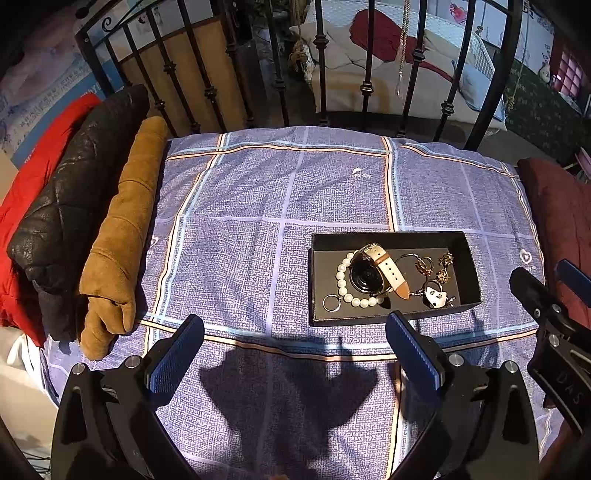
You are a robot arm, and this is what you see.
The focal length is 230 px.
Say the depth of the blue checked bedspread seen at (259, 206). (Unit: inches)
Around 12.2 inches.
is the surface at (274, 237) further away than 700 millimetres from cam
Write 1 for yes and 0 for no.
0
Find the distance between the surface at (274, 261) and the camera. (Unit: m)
Around 0.270 metres.
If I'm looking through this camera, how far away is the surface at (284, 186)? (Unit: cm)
Around 31.9 centimetres.
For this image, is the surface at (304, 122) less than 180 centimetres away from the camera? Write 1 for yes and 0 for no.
1
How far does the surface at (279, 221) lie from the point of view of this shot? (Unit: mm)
Around 296 millimetres.
